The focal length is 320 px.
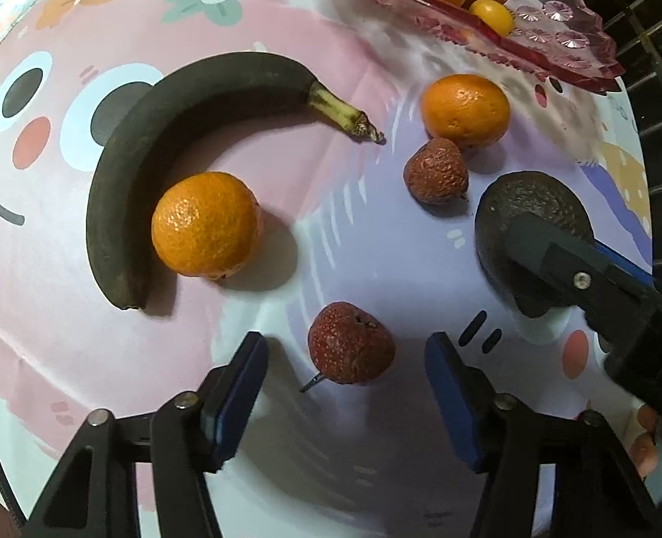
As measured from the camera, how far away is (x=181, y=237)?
92 mm

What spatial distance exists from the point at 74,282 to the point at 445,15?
7.56 inches

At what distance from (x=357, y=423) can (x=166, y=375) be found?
0.282 ft

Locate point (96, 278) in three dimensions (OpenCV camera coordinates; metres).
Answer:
(-0.092, 0.004, 0.100)

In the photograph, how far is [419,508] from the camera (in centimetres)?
13.1

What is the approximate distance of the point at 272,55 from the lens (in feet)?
0.391

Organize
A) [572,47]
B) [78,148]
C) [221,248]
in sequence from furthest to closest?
1. [572,47]
2. [78,148]
3. [221,248]

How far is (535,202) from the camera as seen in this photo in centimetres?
10.9

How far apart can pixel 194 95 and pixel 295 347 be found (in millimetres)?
112

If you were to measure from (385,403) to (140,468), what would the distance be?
122 mm

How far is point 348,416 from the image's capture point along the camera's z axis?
0.427 ft

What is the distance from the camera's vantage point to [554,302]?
118mm

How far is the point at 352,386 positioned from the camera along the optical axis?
0.132 m

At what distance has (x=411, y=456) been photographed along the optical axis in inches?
5.24

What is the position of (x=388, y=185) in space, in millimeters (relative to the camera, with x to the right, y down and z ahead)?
(27, -39, 144)

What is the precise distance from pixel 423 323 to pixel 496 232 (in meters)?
0.052

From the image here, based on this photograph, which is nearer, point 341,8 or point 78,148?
point 78,148

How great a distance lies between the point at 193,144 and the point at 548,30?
0.912 feet

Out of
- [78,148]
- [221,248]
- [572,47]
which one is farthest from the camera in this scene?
[572,47]

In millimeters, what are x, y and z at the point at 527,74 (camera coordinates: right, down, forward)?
(153, -152, 180)

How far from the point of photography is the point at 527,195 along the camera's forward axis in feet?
0.365

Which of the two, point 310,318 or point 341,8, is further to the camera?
point 341,8

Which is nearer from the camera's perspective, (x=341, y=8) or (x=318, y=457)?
(x=318, y=457)
